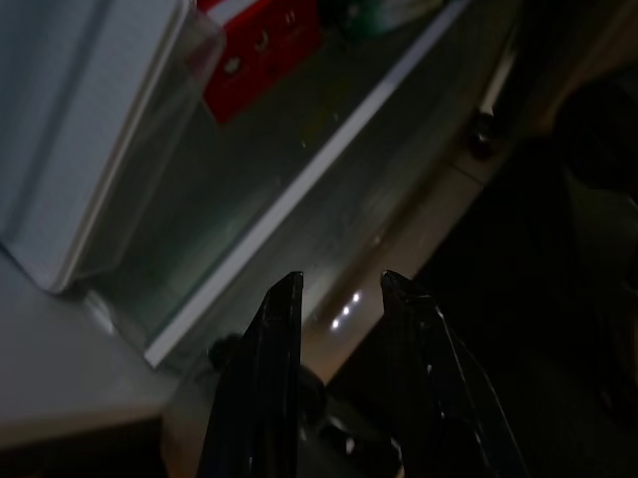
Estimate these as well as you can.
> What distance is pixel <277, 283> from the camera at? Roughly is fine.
about 0.11 metres
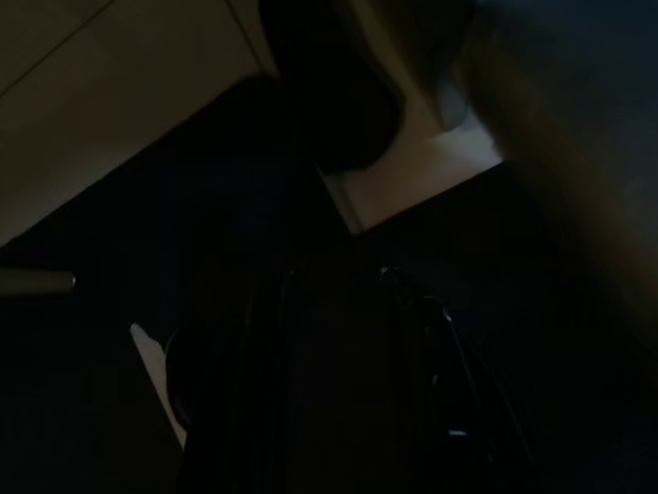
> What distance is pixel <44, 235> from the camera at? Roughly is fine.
about 0.60 metres
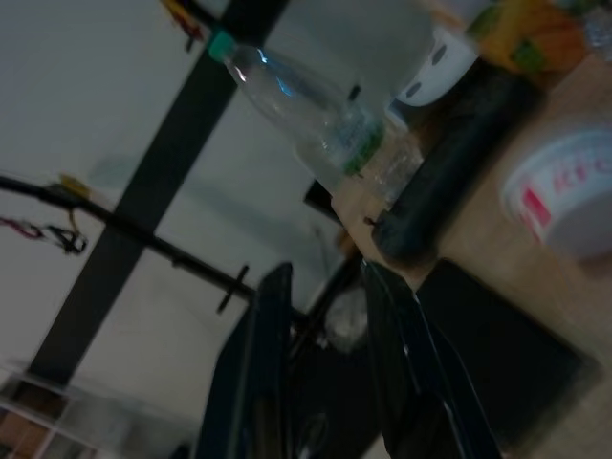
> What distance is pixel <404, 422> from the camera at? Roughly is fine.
about 0.07 metres
